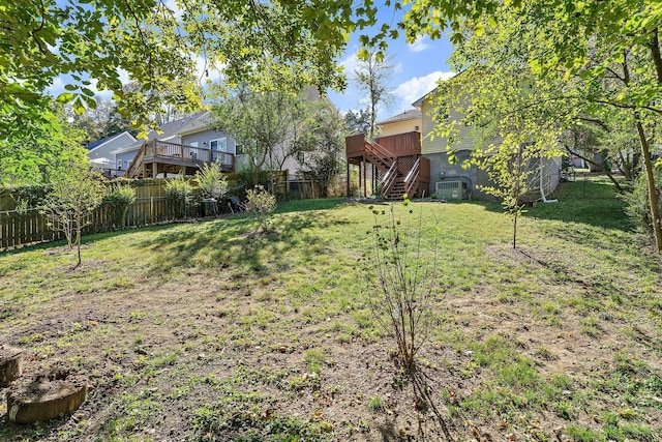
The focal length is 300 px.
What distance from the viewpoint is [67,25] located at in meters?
3.61

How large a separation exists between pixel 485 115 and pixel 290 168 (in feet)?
52.7

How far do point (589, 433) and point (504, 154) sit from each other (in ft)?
18.0

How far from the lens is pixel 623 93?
4137 millimetres

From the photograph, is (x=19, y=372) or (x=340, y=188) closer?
(x=19, y=372)

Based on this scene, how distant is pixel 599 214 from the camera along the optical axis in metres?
10.2

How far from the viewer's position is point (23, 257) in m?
7.75

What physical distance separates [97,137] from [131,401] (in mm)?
48181

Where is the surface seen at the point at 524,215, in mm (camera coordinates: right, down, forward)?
(6975, -186, 10695)

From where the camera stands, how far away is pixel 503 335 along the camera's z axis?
404 cm

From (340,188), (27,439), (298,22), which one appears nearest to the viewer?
(27,439)

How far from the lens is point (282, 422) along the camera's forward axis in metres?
2.65

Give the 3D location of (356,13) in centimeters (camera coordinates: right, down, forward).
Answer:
(25, -203, 291)

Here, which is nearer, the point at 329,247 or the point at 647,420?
the point at 647,420

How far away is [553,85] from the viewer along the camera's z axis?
5961mm

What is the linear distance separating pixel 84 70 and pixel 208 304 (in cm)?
360

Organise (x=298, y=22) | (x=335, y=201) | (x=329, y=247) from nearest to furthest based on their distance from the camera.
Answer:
(x=298, y=22) < (x=329, y=247) < (x=335, y=201)

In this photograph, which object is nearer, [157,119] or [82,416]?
[82,416]

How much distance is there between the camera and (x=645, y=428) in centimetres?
260

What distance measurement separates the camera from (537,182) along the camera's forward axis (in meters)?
13.8

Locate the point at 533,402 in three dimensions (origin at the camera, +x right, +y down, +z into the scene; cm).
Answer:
(199, 178, 293)

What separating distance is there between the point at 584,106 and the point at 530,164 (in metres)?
10.5

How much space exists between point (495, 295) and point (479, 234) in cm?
380
